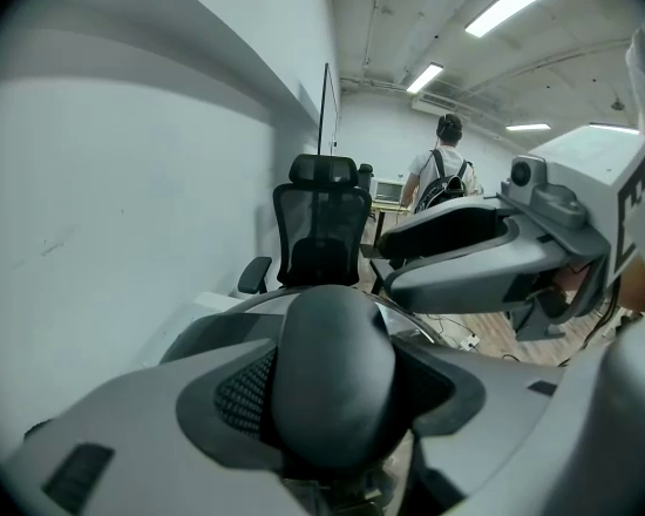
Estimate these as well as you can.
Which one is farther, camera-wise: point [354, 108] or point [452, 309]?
point [354, 108]
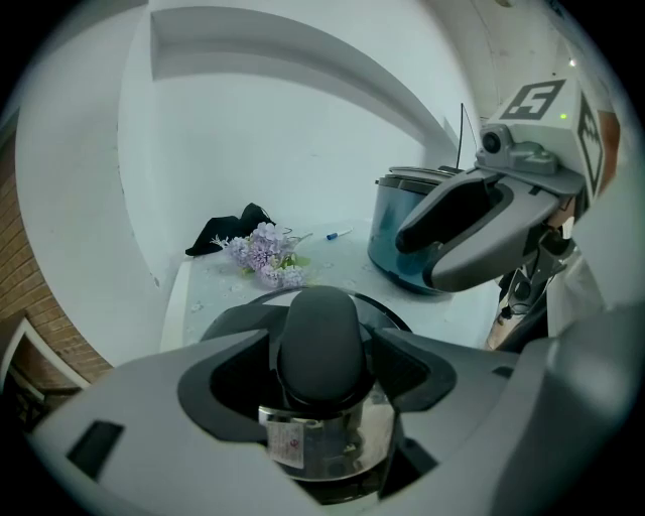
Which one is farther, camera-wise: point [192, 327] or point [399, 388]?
point [192, 327]
